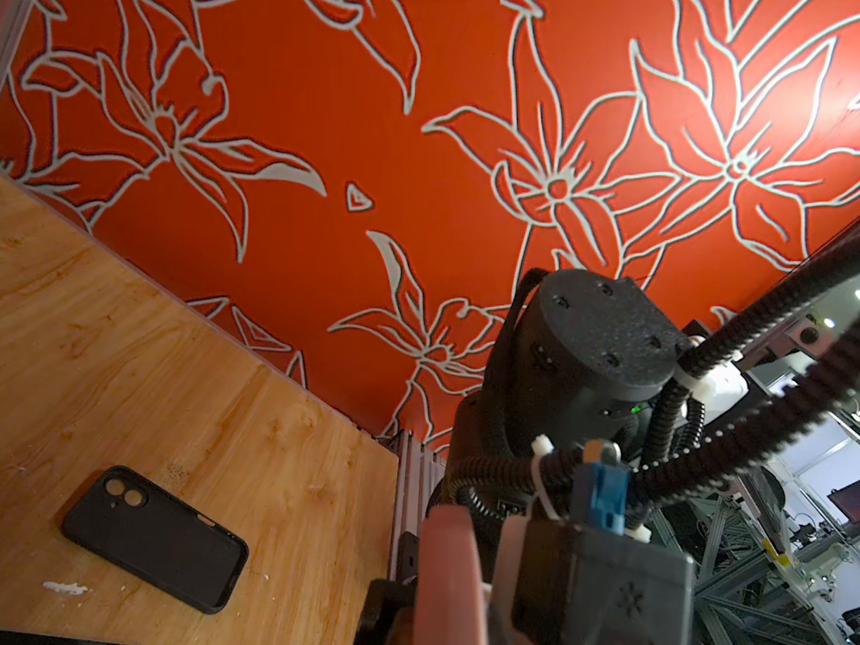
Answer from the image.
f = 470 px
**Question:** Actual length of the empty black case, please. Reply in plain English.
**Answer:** From one end to the other, the empty black case is roughly 15.3 centimeters.

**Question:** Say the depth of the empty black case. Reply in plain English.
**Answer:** The estimated depth of the empty black case from the camera is 43.2 centimeters.

